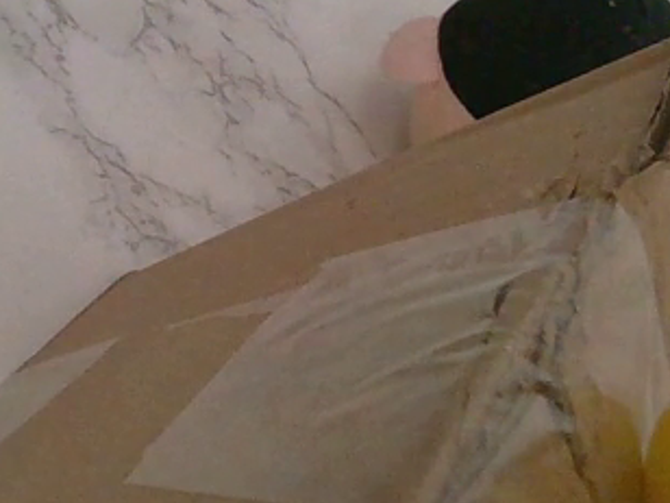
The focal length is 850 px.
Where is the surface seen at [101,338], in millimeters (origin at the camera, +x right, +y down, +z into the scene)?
(-54, 20, 193)

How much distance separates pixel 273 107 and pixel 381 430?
0.207 metres

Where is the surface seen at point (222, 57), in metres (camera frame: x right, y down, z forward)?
(-0.037, -0.065, 0.280)

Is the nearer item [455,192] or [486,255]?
[486,255]

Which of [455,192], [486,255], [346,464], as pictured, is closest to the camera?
[346,464]

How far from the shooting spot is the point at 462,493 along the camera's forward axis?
0.272ft

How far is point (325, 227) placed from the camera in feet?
0.546

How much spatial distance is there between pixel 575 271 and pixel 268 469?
41mm

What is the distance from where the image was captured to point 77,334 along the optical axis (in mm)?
209

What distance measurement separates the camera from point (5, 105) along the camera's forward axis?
22.3cm

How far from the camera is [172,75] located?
264 millimetres

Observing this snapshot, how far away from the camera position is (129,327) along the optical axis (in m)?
0.186

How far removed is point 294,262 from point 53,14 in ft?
0.433

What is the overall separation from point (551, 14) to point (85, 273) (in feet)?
0.542

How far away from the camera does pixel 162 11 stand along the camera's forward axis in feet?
0.875

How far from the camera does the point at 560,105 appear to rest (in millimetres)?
146

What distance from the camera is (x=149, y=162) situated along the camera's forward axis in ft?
0.822

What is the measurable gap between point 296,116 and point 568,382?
213 mm

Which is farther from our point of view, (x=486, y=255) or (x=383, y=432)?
(x=486, y=255)

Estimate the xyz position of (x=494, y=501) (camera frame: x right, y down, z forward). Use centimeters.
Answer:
(1.4, 2.3, 8.4)

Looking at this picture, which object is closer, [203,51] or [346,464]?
[346,464]

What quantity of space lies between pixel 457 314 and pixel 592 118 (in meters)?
0.045

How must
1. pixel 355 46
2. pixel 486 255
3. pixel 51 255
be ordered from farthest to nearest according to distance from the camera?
pixel 355 46 → pixel 51 255 → pixel 486 255
